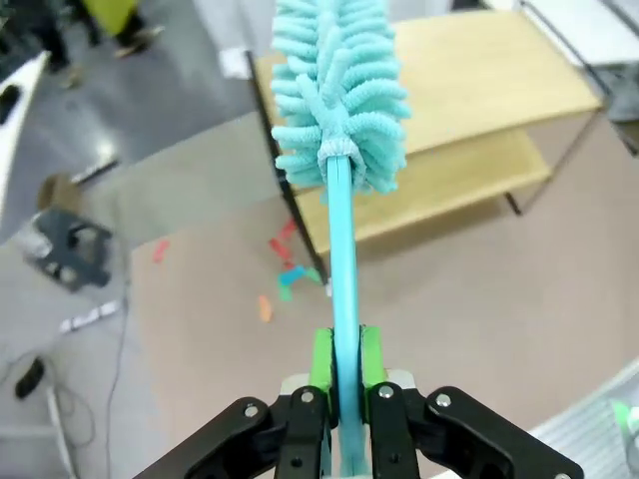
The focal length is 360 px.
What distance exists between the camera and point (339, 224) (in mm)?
137

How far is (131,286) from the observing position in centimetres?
166.4

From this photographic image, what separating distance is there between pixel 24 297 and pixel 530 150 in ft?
8.631

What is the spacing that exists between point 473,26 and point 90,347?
201.7cm

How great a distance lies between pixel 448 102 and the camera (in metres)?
0.343

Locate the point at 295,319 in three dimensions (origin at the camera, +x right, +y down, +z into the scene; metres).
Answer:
(-0.051, 0.131, 0.632)

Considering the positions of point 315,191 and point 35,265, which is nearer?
point 315,191

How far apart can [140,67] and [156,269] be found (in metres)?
2.438

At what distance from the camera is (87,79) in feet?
8.016

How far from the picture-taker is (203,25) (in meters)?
2.398

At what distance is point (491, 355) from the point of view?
0.565 m

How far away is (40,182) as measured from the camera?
6.871 ft

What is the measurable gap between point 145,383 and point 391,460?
1748 mm

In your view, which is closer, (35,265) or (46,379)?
(35,265)

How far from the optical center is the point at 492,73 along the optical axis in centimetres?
35.2

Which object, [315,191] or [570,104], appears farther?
[315,191]

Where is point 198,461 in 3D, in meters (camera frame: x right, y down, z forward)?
(-0.033, 0.056, 0.079)

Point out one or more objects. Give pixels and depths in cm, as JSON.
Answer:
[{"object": "duster", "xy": [339, 90], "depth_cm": 13.8}]
